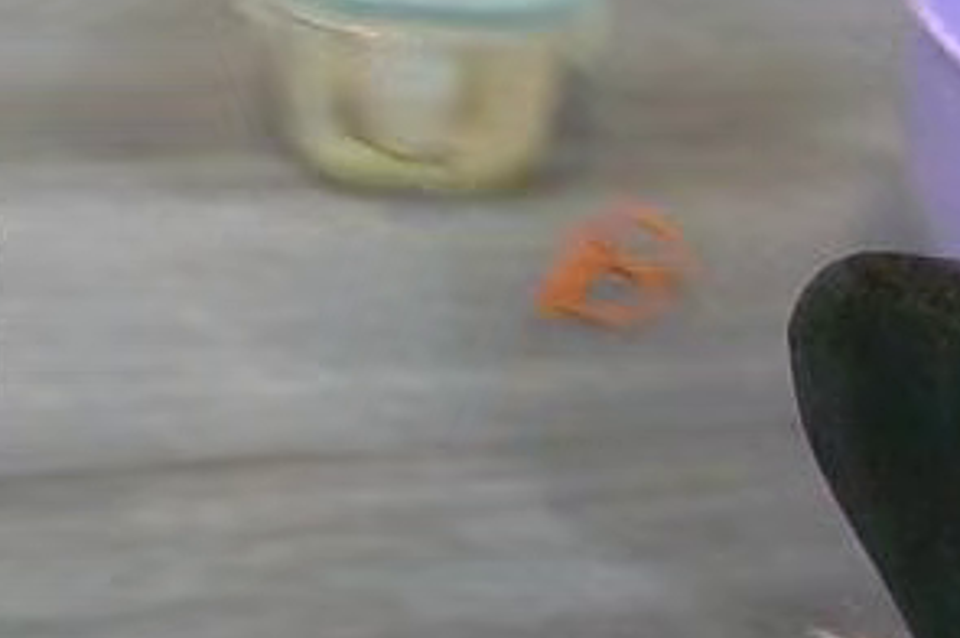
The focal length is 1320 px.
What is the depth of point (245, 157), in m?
0.273
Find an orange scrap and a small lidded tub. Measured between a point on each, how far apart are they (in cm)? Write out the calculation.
Orange scrap: pixel (613, 271), depth ~ 24.0 cm
Small lidded tub: pixel (431, 14), depth ~ 23.7 cm
Gap in the image plane ~ 5.7 cm
Depth gap = 24.0 - 23.7 = 0.3 cm
Total distance = sqrt(gap in the image plane**2 + depth gap**2) = sqrt(5.7**2 + 0.3**2) = 5.7 cm
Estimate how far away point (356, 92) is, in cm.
24.5
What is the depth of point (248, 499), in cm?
18.9
